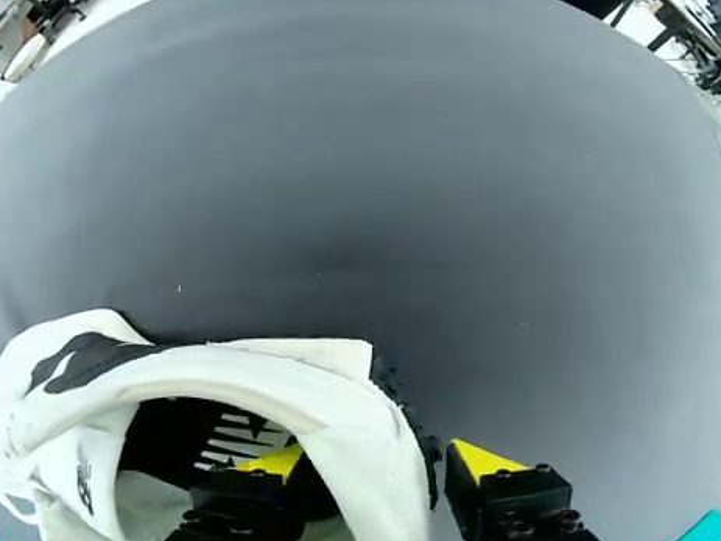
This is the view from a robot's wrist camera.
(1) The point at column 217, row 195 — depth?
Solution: 6.9 inches
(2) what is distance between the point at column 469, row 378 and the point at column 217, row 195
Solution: 6.8 inches
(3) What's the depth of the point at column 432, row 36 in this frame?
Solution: 8.2 inches
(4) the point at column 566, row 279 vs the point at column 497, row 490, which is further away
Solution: the point at column 566, row 279
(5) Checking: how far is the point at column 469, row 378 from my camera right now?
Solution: 6.3 inches
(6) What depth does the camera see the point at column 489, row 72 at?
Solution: 8.0 inches
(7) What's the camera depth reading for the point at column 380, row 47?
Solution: 8.0 inches
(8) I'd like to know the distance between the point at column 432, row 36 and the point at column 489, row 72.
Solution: 2.1 inches
